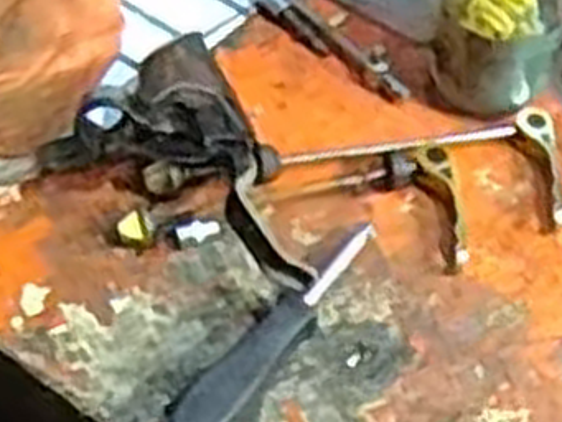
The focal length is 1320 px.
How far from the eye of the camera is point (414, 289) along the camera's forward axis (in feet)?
1.92

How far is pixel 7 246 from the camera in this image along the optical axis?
0.60 m

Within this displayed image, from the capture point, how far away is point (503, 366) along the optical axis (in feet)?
1.84

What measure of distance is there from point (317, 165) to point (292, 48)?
0.277 ft

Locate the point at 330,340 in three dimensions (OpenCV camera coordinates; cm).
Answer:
(2.1, 5.5, 56.6)

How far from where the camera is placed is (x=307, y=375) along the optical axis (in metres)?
0.56

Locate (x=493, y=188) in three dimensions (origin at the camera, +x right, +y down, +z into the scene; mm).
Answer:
(100, -11, 619)

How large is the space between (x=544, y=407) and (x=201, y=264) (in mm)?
162

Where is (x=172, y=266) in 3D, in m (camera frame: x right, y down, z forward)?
(-0.048, 0.025, 0.589)

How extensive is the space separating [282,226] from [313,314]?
62 mm

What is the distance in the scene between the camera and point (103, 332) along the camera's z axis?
570 millimetres

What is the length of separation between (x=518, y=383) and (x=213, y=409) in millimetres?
131

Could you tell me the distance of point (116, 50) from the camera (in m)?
0.66

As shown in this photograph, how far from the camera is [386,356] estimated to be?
56.2 centimetres

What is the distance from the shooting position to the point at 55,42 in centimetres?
66.2

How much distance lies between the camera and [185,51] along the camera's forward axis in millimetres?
620

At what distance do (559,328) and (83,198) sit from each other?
0.737 feet
